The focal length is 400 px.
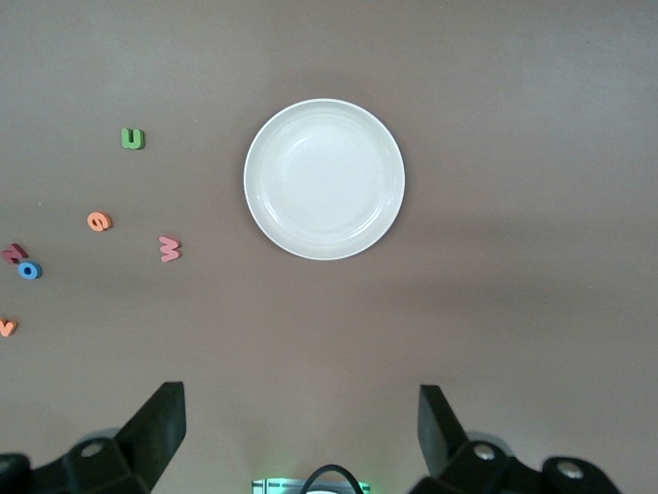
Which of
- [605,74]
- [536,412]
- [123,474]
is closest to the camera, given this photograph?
[123,474]

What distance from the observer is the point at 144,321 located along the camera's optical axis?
1.881 ft

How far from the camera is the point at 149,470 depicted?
0.397 ft

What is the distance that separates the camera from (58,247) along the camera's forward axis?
0.54m

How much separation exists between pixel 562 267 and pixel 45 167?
702 mm

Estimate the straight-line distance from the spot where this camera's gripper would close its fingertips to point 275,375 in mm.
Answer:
460

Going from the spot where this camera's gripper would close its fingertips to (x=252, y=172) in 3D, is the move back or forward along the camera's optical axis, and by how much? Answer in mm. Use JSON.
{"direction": "forward", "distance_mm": 329}

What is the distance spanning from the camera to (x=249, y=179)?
1.618 ft

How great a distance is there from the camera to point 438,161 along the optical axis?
507 millimetres

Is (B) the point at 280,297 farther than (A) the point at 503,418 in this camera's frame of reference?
No

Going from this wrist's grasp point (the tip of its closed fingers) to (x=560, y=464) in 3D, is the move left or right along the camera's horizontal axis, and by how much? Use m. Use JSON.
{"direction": "right", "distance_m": 0.068}

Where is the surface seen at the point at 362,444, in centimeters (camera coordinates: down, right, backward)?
(31.4, 4.9, -63.5)

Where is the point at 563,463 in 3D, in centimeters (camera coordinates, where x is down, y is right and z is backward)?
(5.3, 5.8, -9.8)

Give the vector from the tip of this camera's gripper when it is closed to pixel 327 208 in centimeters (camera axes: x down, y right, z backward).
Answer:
(-11.2, 0.5, -35.7)

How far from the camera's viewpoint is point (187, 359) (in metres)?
0.59

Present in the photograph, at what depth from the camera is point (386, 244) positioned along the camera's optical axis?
0.54 meters

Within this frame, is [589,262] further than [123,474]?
Yes

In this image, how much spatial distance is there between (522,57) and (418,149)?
0.527ft

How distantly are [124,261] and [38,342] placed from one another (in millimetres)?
194

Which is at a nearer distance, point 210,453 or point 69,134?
point 69,134

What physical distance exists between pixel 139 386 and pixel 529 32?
2.359 feet

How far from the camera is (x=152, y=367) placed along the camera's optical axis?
596mm

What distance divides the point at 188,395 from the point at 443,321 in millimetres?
402

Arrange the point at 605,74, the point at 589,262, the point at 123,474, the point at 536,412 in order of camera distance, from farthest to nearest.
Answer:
1. the point at 536,412
2. the point at 589,262
3. the point at 605,74
4. the point at 123,474

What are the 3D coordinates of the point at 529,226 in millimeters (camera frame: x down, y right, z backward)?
(-29, 266, -531)

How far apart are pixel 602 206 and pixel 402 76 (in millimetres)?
317

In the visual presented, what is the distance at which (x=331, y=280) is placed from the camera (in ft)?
1.82
